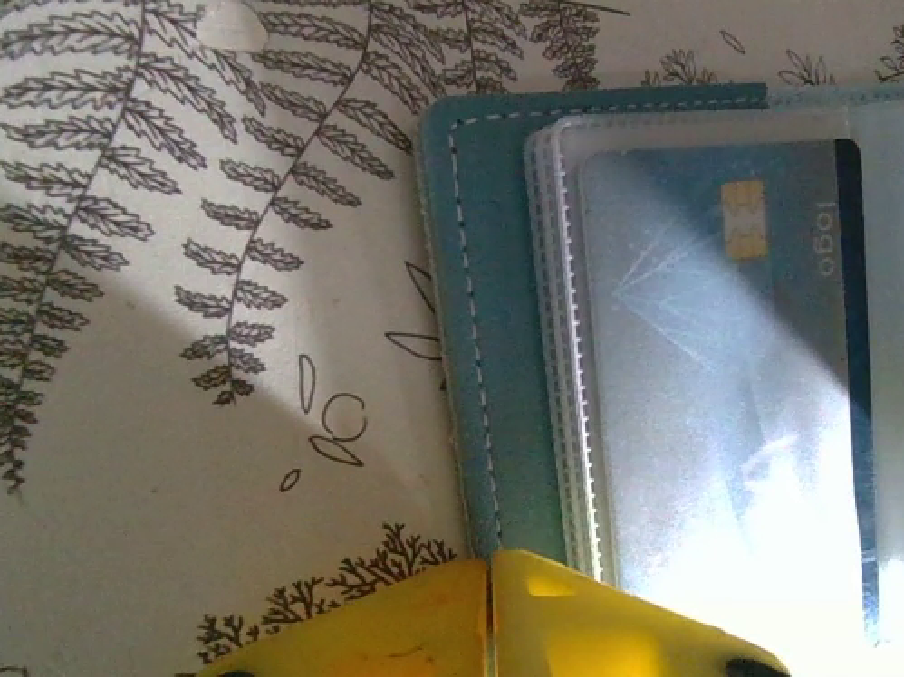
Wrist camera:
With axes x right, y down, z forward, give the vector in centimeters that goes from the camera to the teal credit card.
(3.7, 1.5, 10.2)

